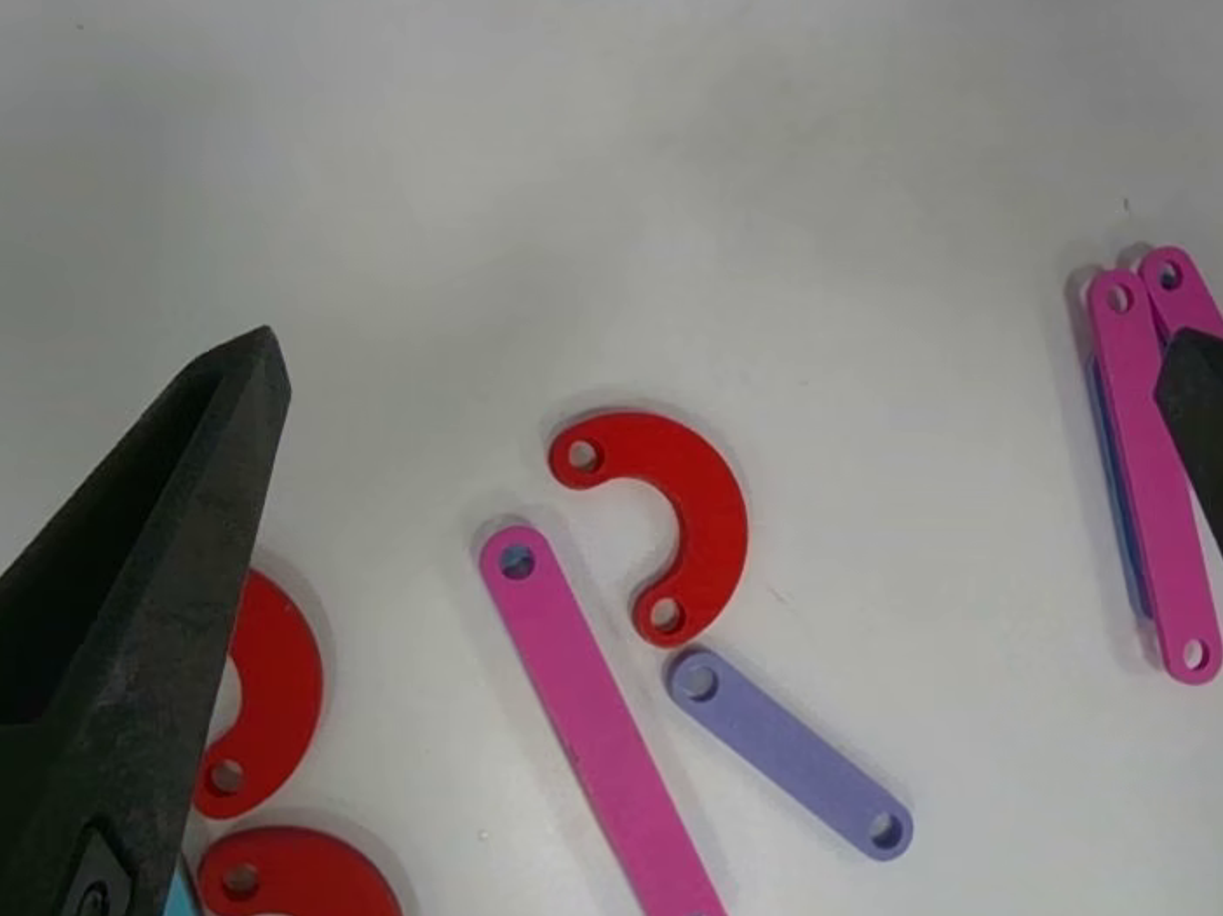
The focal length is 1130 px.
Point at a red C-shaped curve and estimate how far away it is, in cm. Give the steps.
Location: (256, 754)
Edges: (241, 814), (293, 603)
Apparent span = sqrt((293 - 241)^2 + (814 - 603)^2) = 217 px
Real span: about 5.5 cm
Distance = focal length * real span / apparent span = 1130 * 5.5 / 217 = 28.6 cm
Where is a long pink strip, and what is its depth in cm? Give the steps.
Location: (1122, 323)
Edges: (1111, 270), (1194, 683)
Apparent span = sqrt((1194 - 1111)^2 + (683 - 270)^2) = 421 px
Real span: about 13.0 cm
Distance = focal length * real span / apparent span = 1130 * 13.0 / 421 = 34.9 cm
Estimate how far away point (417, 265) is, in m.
0.32
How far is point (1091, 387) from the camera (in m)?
0.35
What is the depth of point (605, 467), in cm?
31.8
